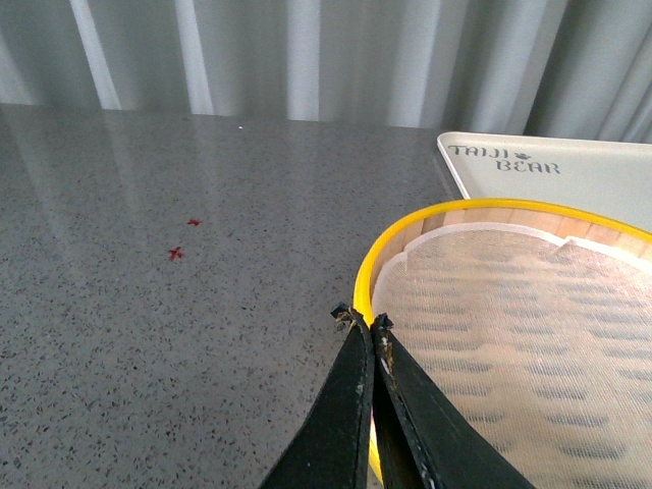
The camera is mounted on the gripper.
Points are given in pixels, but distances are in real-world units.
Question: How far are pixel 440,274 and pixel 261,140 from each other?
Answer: Roughly 14.7 inches.

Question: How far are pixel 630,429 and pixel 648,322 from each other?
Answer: Roughly 3.6 inches.

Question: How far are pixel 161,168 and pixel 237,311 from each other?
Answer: Roughly 10.4 inches.

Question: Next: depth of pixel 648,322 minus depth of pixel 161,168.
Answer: Roughly -8.6 inches.

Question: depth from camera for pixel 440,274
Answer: Roughly 10.9 inches.

